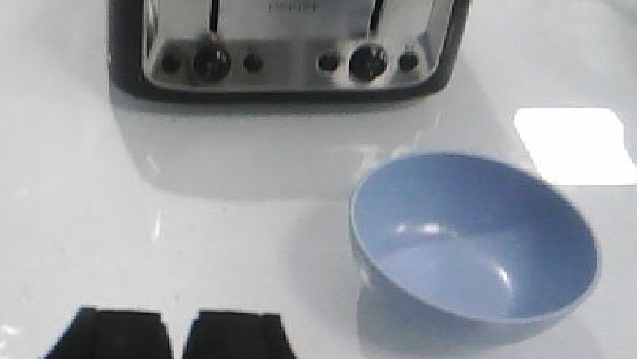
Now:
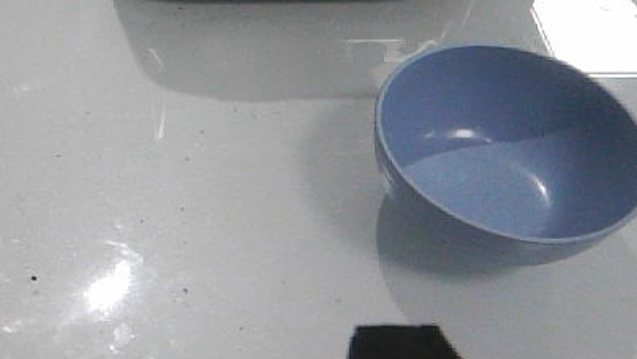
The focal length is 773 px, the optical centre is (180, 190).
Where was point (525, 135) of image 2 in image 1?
[488, 231]
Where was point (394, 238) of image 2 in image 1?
[372, 324]
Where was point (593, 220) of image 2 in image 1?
[551, 305]
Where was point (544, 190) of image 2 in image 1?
[506, 278]
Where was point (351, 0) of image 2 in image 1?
[329, 114]
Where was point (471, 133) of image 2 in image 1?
[438, 229]
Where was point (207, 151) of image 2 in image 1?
[199, 246]
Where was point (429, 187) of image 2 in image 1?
[403, 278]
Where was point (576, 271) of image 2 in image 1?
[541, 354]
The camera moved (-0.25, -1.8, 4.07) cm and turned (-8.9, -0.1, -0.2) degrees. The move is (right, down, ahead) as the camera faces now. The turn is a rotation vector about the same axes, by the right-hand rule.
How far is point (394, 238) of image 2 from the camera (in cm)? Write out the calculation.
In image 1: (372, 324)
Lens distortion: small
Without the rotation = (372, 324) rotated by (8.9, 0.1, 0.2) degrees = (370, 203)
Disparity in y = 203 - 238 = -35 px
Pixels from centre = 203 - 190 = 13 px
Depth = (focal length × move down - pixels from centre × move ahead) / disparity = (773 × (-1.8) - 13 × 4.07) / (-35) = (-1391.4 - 52.91) / (-35) = -1444.31 / (-35) = 41.3 cm
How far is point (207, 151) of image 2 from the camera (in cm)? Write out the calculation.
In image 1: (199, 246)
Lens distortion: small
Without the rotation = (199, 246) rotated by (8.9, 0.1, 0.2) degrees = (200, 126)
Disparity in y = 126 - 151 = -25 px
Pixels from centre = 126 - 190 = -64 px
Depth = (focal length × move down - pixels from centre × move ahead) / disparity = (773 × (-1.8) - (-64) × 4.07) / (-25) = (-1391.4 - (-260.48)) / (-25) = -1130.92 / (-25) = 45.2 cm
